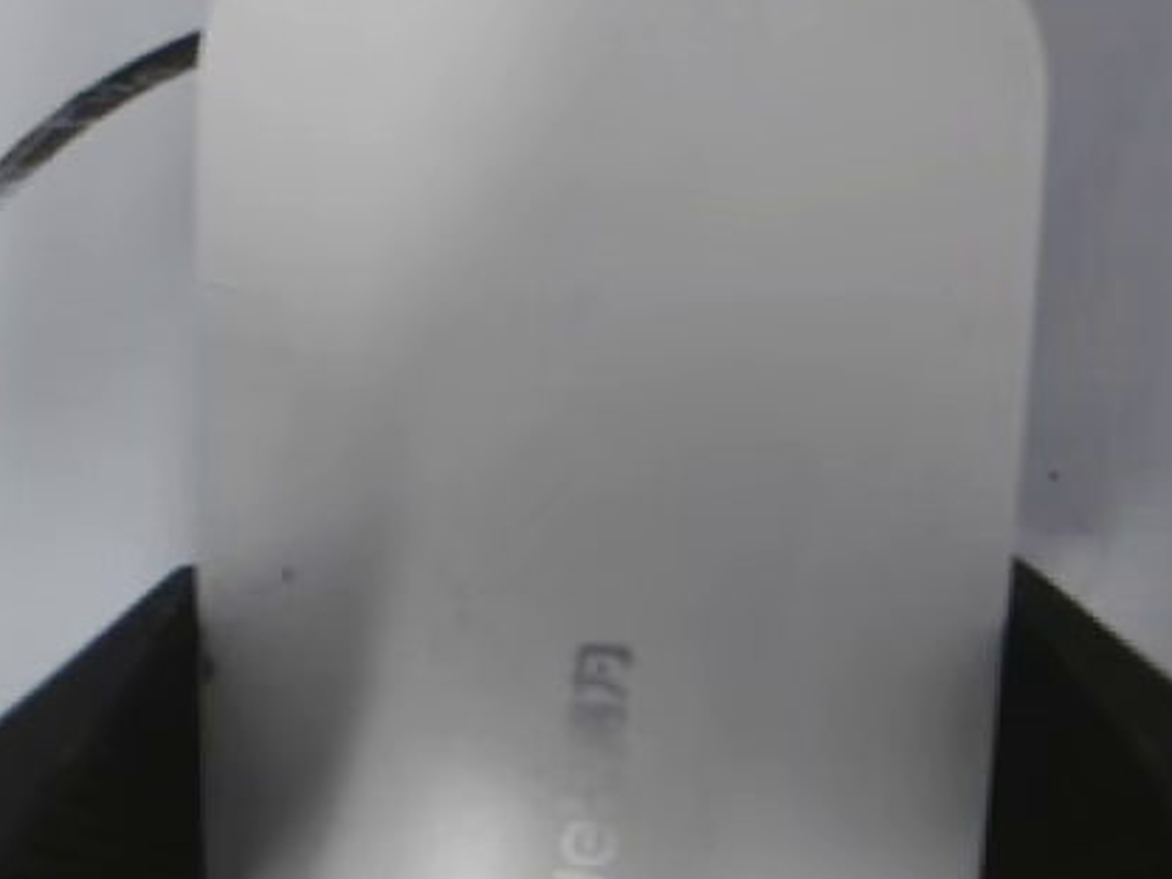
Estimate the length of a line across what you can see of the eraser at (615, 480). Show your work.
Real size ≈ 6.1 cm
Edge pixels: (200, 479), (1017, 482)
Apparent size = √((1017 − 200)² + (482 − 479)²) = 817 px
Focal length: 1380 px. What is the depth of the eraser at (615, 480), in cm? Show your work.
Depth = focal length × real size ÷ apparent size = 1380 × 6.1 ÷ 817 = 10.3 cm
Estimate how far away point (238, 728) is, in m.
0.108
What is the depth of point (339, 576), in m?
0.105
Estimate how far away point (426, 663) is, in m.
0.105
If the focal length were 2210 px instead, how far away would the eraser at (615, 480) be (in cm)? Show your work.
Depth = focal length × real size ÷ apparent size = 2210 × 6.1 ÷ 817 = 16.5 cm
